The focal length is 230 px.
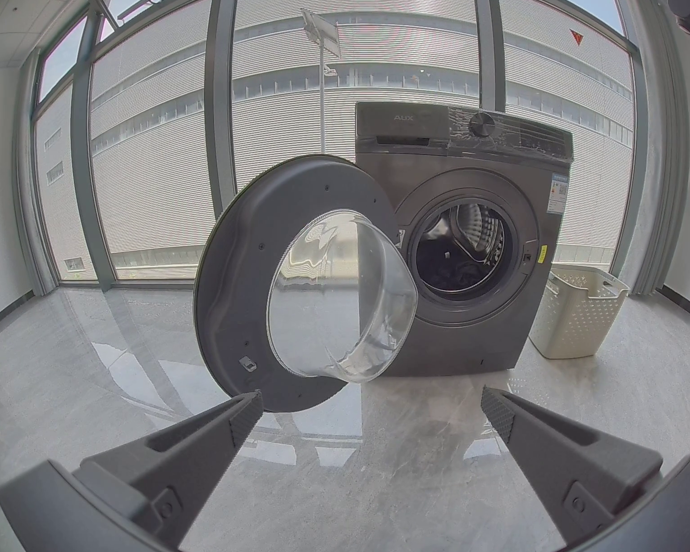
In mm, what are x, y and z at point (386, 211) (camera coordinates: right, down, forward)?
(83, -131, 456)

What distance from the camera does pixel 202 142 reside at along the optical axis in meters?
1.17

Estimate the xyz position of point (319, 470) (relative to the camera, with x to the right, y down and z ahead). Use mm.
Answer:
(-77, 502, 498)

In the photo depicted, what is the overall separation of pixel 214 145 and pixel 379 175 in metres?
1.04

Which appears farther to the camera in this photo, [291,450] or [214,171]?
[214,171]

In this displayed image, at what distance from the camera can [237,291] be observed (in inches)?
9.96

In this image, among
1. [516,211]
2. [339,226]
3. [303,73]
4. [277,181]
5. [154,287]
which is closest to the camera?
[277,181]

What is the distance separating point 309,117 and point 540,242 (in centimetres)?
120.8

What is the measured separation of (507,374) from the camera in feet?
2.34

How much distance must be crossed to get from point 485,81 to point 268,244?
1412mm

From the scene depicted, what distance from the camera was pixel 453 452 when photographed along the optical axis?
1.641 ft

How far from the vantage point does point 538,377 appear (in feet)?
2.17

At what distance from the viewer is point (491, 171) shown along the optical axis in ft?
1.54

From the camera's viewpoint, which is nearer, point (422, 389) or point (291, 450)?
point (291, 450)

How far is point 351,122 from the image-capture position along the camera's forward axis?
1097 mm

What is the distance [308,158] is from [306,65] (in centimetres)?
118.8

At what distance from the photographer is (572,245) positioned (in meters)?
1.22

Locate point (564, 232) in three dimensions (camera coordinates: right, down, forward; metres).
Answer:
(1.500, -0.308, 1.185)

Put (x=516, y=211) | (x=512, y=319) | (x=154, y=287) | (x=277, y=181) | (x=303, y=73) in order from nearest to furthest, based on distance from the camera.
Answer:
(x=277, y=181) < (x=516, y=211) < (x=512, y=319) < (x=303, y=73) < (x=154, y=287)

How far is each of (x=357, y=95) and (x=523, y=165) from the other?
3.175 feet

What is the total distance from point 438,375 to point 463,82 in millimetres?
1447

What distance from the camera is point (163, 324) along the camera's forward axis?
112.6 cm
